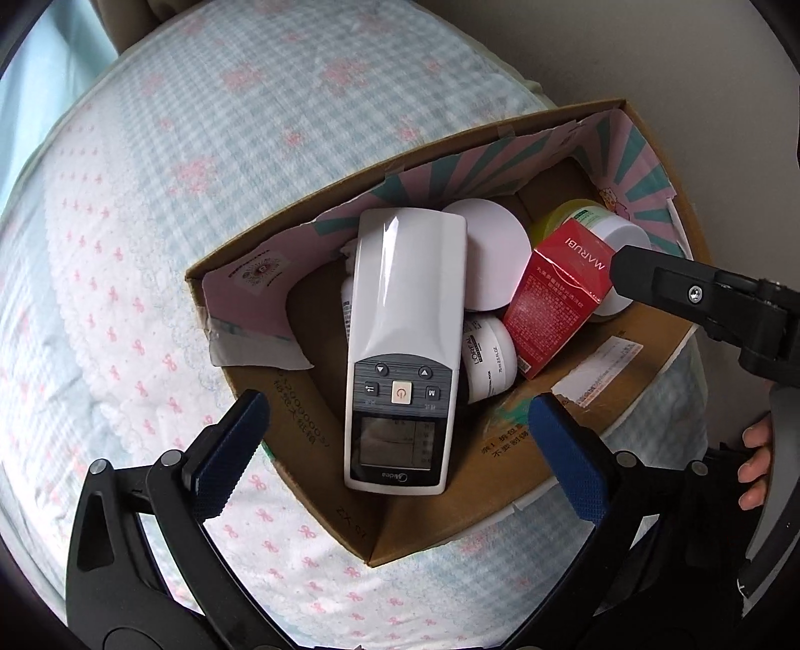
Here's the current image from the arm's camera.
Report x, y, z in millimeters for the white remote control, relative to the camera, with axes x right, y down, z forward.
(3, 6, 151)

